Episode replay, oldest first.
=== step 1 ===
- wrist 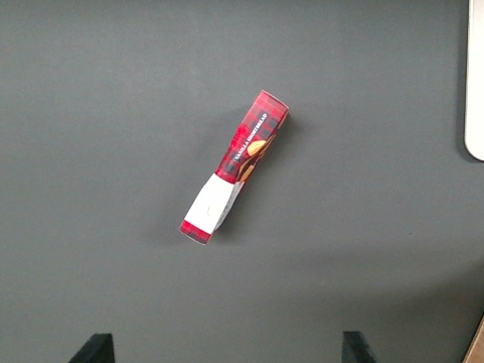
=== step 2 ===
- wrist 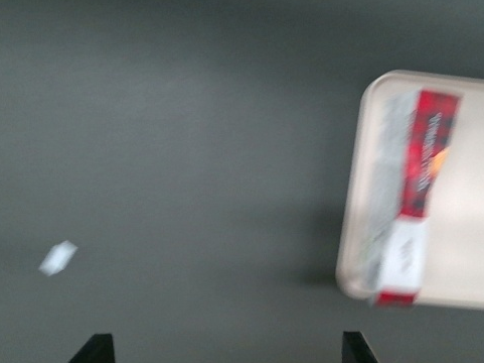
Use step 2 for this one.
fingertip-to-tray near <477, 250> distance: 43 cm
